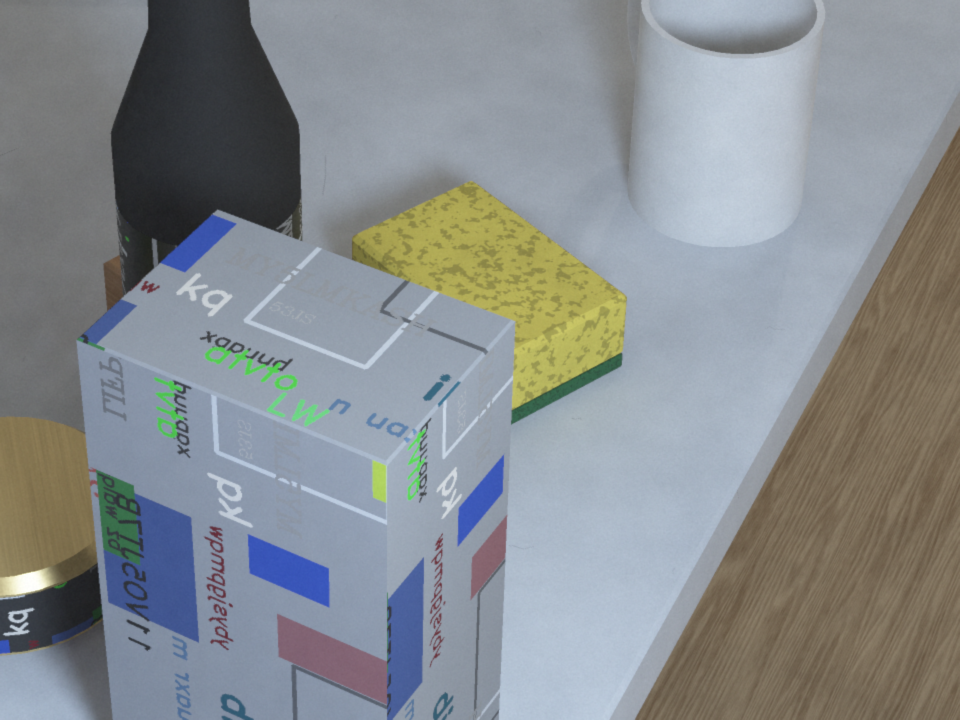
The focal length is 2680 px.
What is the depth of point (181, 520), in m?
0.745
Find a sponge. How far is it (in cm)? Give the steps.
Position in the image: (508, 283)
Edge pixels: (419, 205), (590, 382)
Apparent size = √((590 - 419)² + (382 - 205)²) = 246 px
Actual size ≈ 9.5 cm
Depth = focal length · actual size / apparent size = 2680 · 9.5 / 246 = 103.5 cm
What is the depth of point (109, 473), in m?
0.750
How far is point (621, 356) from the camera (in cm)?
98.2
